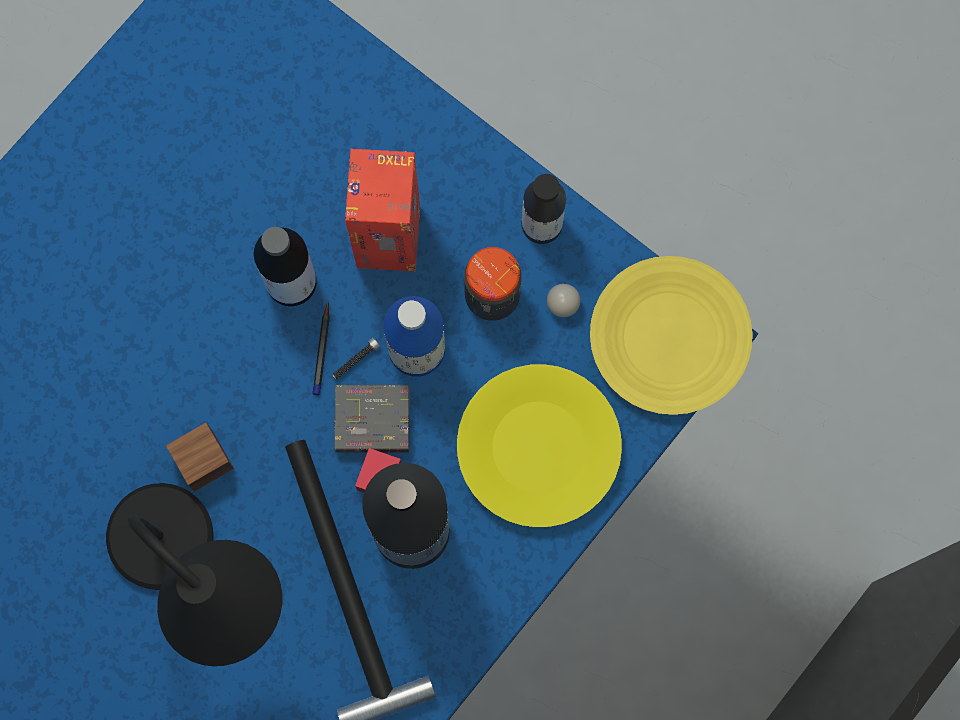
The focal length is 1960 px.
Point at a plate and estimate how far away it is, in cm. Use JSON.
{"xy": [539, 445], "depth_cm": 229.4}
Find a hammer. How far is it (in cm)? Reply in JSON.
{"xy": [352, 603], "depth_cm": 223.5}
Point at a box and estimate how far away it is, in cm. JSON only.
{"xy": [383, 209], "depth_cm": 213.9}
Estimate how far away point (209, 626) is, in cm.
194.3
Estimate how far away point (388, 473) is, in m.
2.04
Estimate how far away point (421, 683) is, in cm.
221.8
